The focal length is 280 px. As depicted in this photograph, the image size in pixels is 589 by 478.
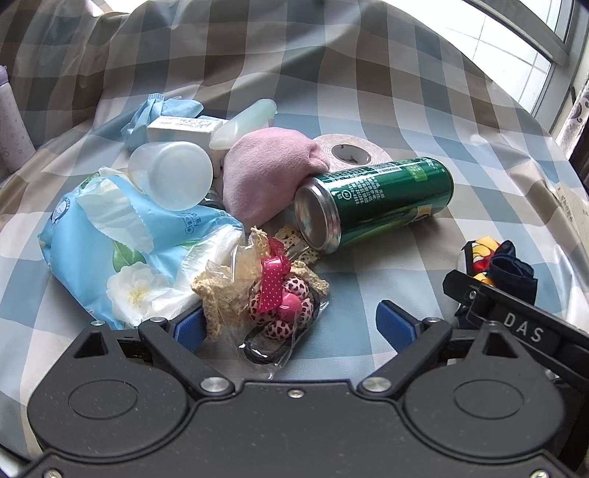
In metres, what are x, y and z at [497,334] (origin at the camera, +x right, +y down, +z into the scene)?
(0.069, 0.032, 0.071)

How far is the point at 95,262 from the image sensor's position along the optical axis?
4.68 inches

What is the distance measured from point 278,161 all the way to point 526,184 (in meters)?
0.38

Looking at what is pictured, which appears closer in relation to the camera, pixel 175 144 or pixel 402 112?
pixel 175 144

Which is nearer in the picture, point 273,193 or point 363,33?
point 273,193

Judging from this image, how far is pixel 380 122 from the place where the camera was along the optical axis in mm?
363

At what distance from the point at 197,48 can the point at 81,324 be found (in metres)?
0.40

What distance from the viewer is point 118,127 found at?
28.1 centimetres

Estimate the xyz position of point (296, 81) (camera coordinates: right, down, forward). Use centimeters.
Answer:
(0.0, -22.5, 34.3)

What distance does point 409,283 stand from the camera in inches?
7.54

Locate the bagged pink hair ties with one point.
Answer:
(284,305)

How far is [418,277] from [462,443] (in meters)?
0.17

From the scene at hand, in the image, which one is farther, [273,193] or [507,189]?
[507,189]

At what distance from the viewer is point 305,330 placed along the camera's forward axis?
6.09 inches

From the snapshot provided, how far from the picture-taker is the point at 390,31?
0.36 meters

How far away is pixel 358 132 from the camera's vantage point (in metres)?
0.34

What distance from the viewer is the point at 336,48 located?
340 mm

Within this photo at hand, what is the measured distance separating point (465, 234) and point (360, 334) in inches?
6.25
